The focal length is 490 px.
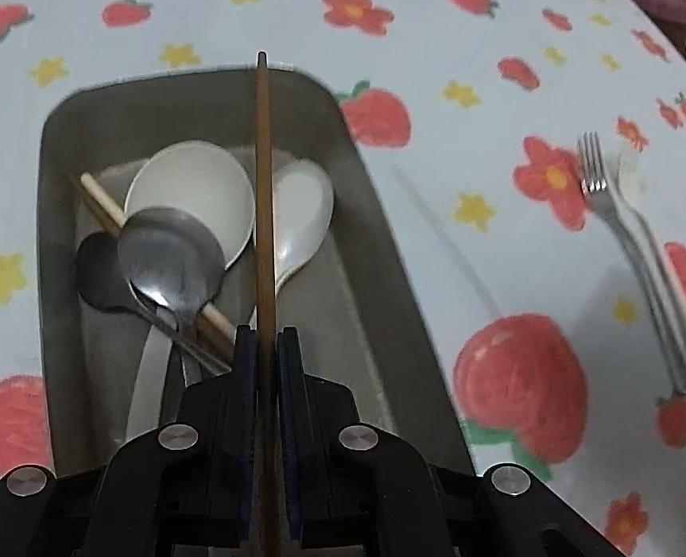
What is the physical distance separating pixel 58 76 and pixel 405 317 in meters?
0.24

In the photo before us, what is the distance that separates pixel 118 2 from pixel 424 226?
255 mm

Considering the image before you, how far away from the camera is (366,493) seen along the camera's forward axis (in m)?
0.07

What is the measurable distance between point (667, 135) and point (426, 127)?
26.1 centimetres

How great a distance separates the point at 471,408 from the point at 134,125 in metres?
0.19

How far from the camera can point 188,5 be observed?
0.28 metres

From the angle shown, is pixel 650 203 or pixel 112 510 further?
pixel 650 203

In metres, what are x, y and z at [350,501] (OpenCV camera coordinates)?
(0.002, 0.036, 0.073)

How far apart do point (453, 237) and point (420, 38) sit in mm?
167

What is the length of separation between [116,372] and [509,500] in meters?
0.16

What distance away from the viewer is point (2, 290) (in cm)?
17.8

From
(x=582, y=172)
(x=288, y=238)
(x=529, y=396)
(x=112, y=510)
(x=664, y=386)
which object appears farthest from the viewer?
(x=582, y=172)

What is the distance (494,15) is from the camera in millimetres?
364

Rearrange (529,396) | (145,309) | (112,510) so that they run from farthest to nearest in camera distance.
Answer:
1. (529,396)
2. (145,309)
3. (112,510)

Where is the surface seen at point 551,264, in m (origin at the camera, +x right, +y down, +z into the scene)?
(0.117, -0.005, 0.256)

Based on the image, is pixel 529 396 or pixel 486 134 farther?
pixel 486 134

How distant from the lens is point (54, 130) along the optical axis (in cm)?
16.1

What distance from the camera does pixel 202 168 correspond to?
0.19m

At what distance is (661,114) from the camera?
0.37 m

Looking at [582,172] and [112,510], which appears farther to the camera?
[582,172]

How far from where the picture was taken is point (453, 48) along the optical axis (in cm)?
32.4

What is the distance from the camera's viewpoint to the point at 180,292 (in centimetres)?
17.4

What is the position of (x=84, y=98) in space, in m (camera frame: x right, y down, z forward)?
(-0.104, -0.072, 0.168)
